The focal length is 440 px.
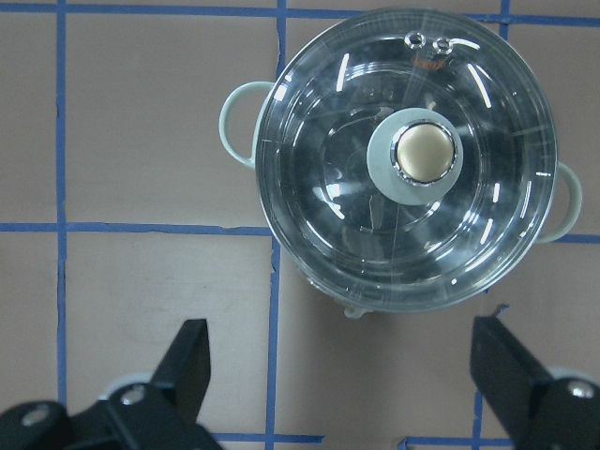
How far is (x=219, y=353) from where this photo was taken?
497 millimetres

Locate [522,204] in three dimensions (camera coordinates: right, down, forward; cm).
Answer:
(17.6, -1.5, 35.9)

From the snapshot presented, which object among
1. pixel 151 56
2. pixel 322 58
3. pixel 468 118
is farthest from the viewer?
pixel 151 56

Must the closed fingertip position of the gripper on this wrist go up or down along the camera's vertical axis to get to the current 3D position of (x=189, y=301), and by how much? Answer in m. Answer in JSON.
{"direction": "down", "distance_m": 0.049}

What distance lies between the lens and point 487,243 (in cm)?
37.2

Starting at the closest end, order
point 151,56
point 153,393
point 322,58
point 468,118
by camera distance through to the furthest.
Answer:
1. point 153,393
2. point 322,58
3. point 468,118
4. point 151,56

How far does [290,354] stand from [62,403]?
0.268 metres

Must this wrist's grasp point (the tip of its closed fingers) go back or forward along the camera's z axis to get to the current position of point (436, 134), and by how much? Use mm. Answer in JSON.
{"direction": "forward", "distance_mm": 126}

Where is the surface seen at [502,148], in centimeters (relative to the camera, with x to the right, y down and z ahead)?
(16.6, -6.4, 37.4)

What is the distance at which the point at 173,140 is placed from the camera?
1.570 feet

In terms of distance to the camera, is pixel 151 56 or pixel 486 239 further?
pixel 151 56

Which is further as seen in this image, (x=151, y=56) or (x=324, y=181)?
(x=151, y=56)

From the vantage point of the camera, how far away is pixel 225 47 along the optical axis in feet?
1.544

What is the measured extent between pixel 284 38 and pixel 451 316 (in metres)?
0.358

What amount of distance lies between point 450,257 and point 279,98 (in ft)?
0.654

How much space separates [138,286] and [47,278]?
10.2 centimetres

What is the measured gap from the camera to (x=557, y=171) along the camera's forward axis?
1.132 ft

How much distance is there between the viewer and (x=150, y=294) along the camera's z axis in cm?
49.2

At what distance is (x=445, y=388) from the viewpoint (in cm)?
50.2

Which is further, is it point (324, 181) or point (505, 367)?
point (324, 181)

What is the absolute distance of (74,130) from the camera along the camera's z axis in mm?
477

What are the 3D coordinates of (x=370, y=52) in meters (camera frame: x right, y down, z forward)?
(0.052, -0.140, 0.358)

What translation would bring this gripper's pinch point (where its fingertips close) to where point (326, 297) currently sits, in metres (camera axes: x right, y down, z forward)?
(0.010, 0.045, 0.334)

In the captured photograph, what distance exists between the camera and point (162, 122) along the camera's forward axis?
1.565 feet

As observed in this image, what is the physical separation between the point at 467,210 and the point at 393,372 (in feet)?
0.702

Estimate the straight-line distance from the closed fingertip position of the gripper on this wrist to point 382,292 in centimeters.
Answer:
20.9

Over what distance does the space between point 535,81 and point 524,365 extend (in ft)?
0.972
